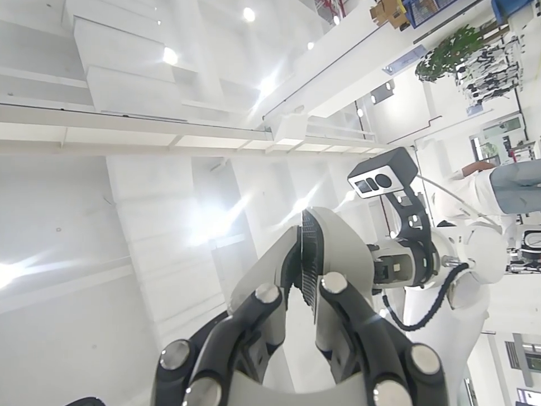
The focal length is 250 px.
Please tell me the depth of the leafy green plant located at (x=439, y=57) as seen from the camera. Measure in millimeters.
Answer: I'd estimate 4670 mm.
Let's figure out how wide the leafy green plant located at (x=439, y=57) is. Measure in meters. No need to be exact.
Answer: I'd put it at 0.58 m.
